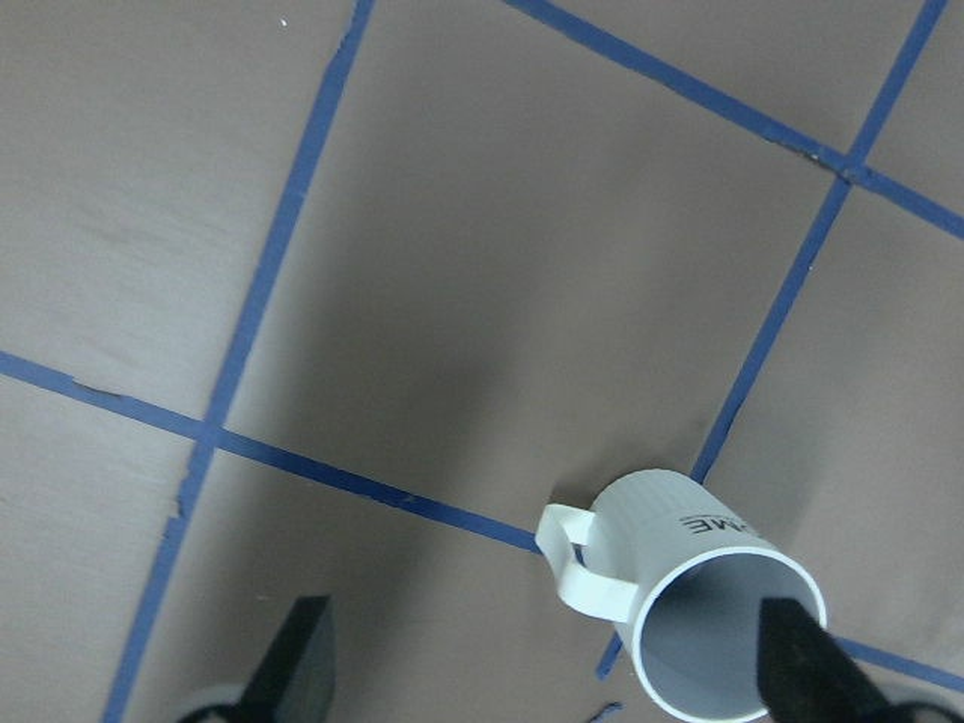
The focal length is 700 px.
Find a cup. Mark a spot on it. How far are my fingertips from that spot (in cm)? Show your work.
Where the fingertips would meet: pixel (540, 614), depth ≈ 16.0 cm
Cup: pixel (674, 568), depth ≈ 27.8 cm
Ahead = object depth - fingertip depth = 27.8 - 16.0 = 11.8 cm
Right of the fingertips ≈ 6.2 cm
Down from the fingertips ≈ 2.4 cm
Straight-line distance = √(ahead² + right² + down²) = √(11.8² + 6.2² + 2.4²) = 13.5 cm
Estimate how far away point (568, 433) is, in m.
0.359
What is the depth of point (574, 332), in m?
0.347
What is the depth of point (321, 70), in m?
0.305
